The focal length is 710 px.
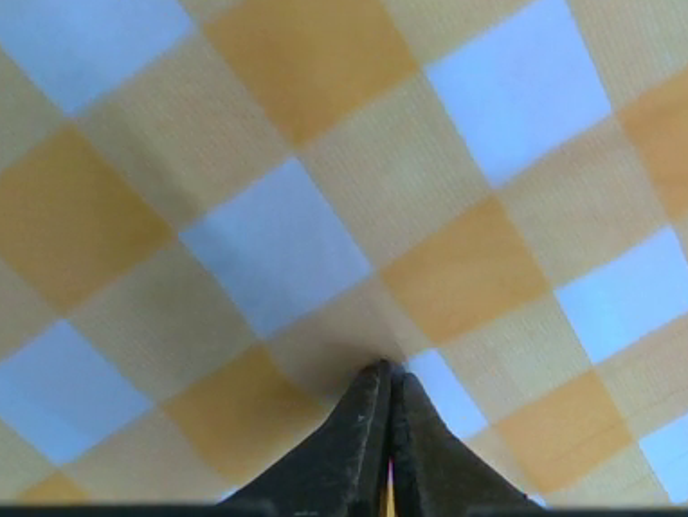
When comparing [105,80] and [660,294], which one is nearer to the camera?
[105,80]

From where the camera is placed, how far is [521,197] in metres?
0.13

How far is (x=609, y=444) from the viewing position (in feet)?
0.52

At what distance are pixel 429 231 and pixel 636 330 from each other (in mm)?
52

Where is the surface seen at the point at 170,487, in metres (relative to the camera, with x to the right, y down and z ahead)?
(-0.037, 0.049, 0.150)

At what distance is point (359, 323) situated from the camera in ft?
0.45

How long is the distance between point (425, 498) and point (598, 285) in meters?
0.08

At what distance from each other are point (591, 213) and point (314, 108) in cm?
5.6

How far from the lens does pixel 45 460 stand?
145 mm

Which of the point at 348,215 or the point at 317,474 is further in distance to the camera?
the point at 348,215

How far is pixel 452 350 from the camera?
5.63 inches

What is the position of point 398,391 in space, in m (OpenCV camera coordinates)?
(0.010, 0.024, 0.128)

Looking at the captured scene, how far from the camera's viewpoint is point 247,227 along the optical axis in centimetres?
12.8

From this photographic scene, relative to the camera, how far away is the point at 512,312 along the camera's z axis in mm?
141

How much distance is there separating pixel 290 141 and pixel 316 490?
62 millimetres

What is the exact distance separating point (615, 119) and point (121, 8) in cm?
8.4

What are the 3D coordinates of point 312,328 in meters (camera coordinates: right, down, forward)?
(-0.006, 0.014, 0.138)

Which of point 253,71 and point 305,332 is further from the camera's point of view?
point 305,332

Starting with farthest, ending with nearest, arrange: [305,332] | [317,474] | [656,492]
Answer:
[656,492] > [305,332] > [317,474]

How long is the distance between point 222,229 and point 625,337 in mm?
86

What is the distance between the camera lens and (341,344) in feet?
0.46

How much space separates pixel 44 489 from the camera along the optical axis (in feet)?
0.48

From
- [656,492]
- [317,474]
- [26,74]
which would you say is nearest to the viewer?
[317,474]
